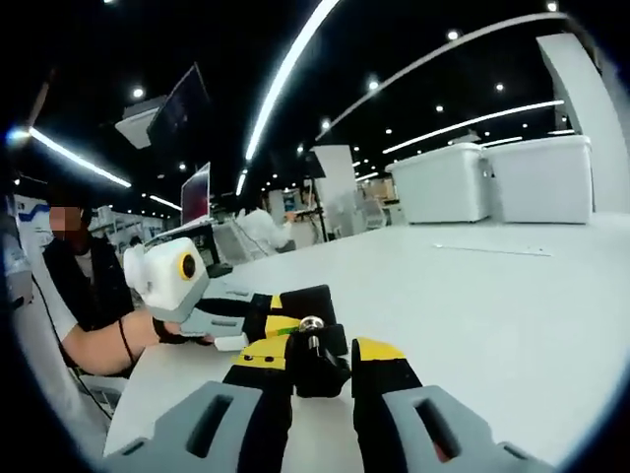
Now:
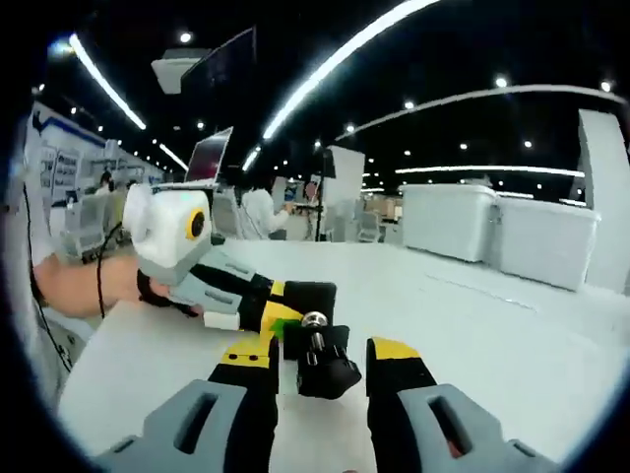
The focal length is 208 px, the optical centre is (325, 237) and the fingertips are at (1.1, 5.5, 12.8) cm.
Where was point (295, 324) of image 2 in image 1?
[294, 331]
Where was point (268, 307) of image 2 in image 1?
[269, 321]
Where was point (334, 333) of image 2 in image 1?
[329, 333]
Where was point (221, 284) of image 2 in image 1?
[225, 311]
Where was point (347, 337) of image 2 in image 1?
[343, 335]
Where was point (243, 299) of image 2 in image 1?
[246, 319]
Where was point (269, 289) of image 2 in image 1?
[268, 304]
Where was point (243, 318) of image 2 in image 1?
[249, 336]
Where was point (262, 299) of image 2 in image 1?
[263, 315]
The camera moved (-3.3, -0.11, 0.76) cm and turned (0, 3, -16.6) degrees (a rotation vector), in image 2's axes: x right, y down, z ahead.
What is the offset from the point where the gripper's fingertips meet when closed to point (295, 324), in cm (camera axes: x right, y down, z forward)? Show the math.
Match in image 1: (294, 331)
Lens distortion: too large to triangulate
Depth ≈ 15.7 cm
Right of the camera ≈ -2.4 cm
Down from the camera ≈ 7.0 cm
Offset = (right, down, depth) - fingertips = (-2.4, 7.0, 15.7) - (1.1, 5.5, 12.8) = (-3.5, 1.5, 2.9) cm
Would the fingertips close on that exact spot? no
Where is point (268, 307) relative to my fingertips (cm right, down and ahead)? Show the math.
Match in image 1: (269, 321)
Lens distortion: too large to triangulate
Depth ≈ 16.7 cm
Right of the camera ≈ -4.9 cm
Down from the camera ≈ 6.0 cm
Offset = (right, down, depth) - fingertips = (-4.9, 6.0, 16.7) - (1.1, 5.5, 12.8) = (-6.0, 0.5, 3.9) cm
Would the fingertips close on that exact spot? no
